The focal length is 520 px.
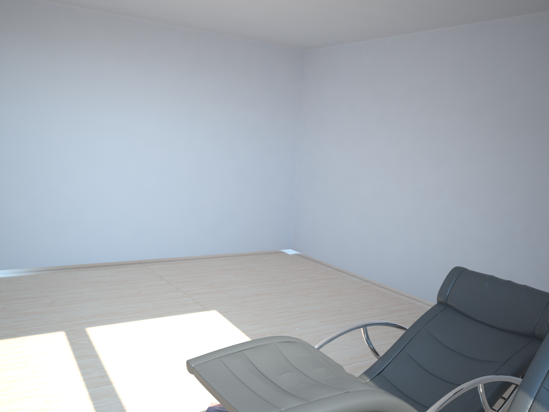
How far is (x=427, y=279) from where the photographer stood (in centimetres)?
569

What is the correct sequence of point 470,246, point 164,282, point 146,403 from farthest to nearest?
point 164,282, point 470,246, point 146,403

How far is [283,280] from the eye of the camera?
6213 millimetres

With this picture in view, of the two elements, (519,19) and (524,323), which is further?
(519,19)

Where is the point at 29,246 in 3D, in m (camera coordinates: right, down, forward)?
(-2.74, 0.45, 5.75)

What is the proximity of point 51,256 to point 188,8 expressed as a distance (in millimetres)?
3141

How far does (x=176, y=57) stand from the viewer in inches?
251

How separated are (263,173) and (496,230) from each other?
334 centimetres

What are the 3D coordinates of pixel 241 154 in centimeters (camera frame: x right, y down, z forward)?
(-46, -70, 708)

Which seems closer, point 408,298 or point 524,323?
point 524,323

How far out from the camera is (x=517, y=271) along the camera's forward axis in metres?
4.83

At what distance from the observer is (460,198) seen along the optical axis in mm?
5333

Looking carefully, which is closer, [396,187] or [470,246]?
[470,246]

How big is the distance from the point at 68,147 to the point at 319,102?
3329 mm

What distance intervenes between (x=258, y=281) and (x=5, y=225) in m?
2.85

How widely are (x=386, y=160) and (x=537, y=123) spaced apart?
1817 millimetres

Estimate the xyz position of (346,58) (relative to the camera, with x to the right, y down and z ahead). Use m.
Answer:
(0.93, -1.90, 6.72)

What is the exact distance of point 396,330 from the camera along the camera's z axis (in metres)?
4.82

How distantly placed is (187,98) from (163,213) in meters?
1.48

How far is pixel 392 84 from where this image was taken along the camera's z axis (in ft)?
19.9

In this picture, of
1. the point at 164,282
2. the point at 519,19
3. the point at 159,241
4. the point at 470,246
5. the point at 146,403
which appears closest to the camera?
the point at 146,403

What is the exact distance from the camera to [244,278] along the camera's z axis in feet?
20.2

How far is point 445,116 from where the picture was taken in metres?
5.48
